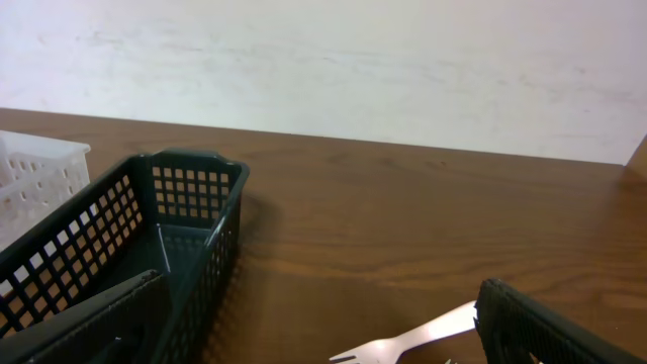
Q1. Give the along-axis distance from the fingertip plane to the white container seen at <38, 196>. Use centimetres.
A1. Measured along the approach axis, the fingertips are short of the white container seen at <38, 196> by 17.8 cm.

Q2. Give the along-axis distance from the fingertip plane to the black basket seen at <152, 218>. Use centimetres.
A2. Measured along the approach axis, the fingertips are short of the black basket seen at <152, 218> by 23.7 cm.

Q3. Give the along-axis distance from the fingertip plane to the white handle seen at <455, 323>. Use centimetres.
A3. Measured along the approach axis, the fingertips are short of the white handle seen at <455, 323> by 13.8 cm.

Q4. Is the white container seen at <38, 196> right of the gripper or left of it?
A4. Horizontally, the white container seen at <38, 196> is offset from the gripper to the left.

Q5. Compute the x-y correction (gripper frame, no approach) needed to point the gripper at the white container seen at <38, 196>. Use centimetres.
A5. The sideways and vertical offset from the gripper's axis to the white container seen at <38, 196> is 24.7 cm to the left and 5.9 cm down.

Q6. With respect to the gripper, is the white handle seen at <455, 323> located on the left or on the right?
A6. The white handle seen at <455, 323> lies to the gripper's right.

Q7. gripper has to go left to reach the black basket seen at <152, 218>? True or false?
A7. true

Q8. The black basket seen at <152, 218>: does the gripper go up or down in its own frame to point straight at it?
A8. For pointing at the black basket seen at <152, 218>, the required vertical shift in the end effector's frame is down.

